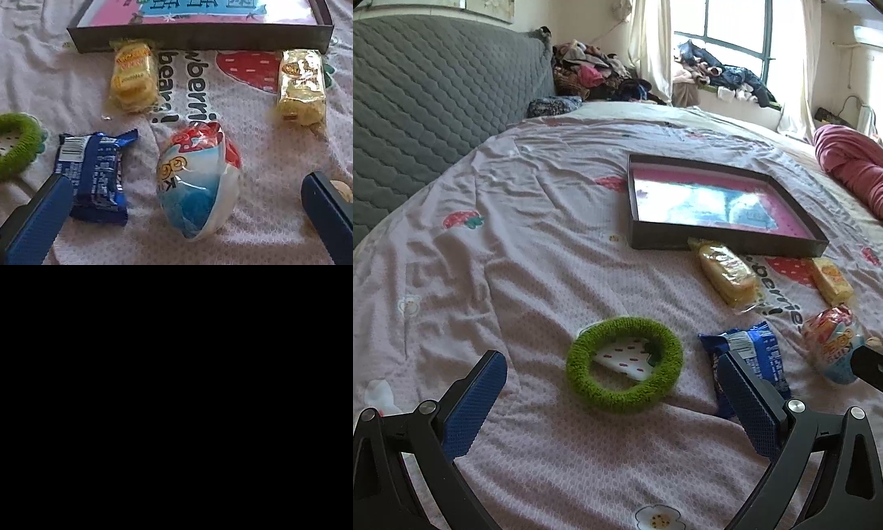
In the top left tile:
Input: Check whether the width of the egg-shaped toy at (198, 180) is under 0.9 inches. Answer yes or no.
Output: no
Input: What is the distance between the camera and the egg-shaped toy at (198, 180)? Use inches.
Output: 5.3 inches
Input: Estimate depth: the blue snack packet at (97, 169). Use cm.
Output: 18.3 centimetres
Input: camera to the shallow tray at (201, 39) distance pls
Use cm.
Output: 28.7 centimetres
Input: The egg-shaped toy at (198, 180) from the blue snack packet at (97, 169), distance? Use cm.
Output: 8.5 centimetres
